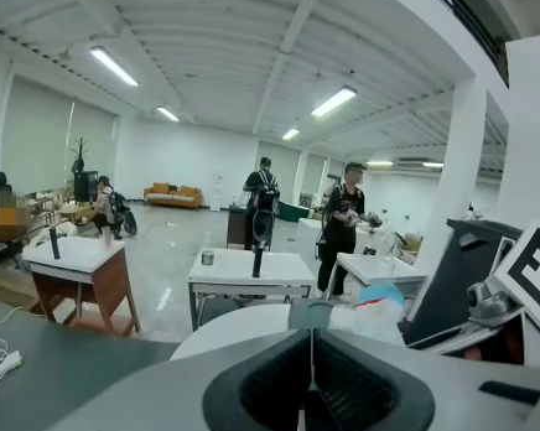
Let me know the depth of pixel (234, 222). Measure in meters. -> 3.234 m
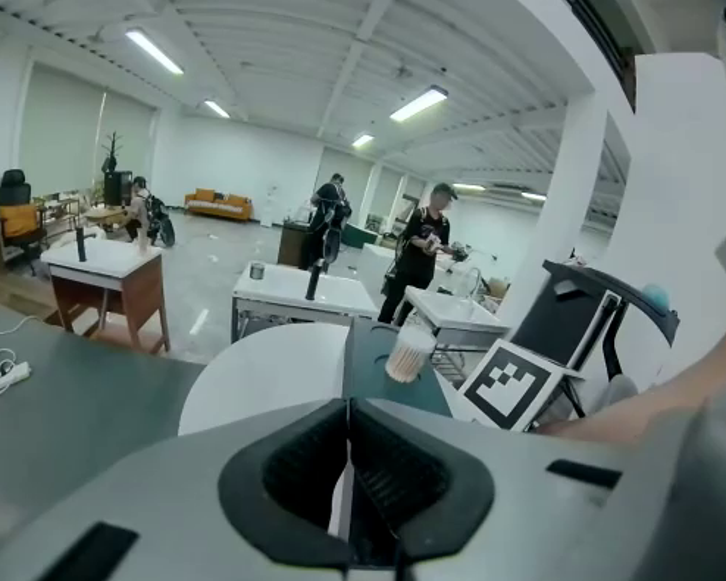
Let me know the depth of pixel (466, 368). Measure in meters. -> 2.074 m
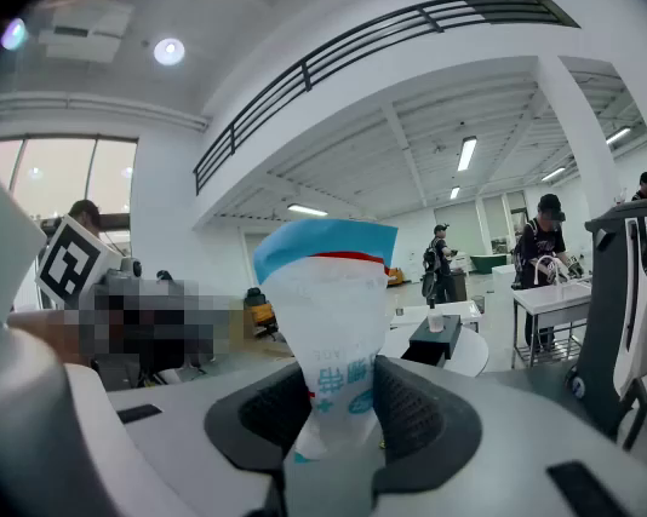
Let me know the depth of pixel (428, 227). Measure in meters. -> 6.044 m
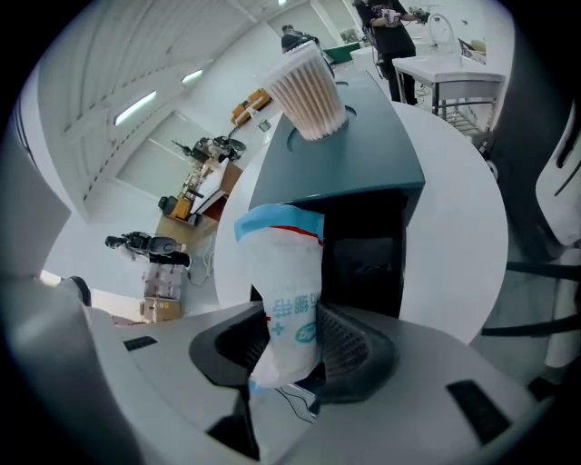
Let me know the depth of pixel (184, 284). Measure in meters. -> 2.217 m
